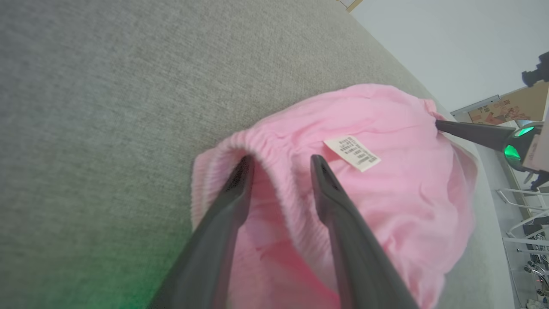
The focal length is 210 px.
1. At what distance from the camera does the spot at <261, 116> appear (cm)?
around 11.9 centimetres
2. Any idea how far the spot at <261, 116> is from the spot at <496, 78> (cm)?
around 154.8 centimetres
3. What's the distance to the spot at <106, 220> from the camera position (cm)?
around 7.0 centimetres
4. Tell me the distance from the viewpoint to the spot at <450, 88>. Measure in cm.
around 116.2 centimetres
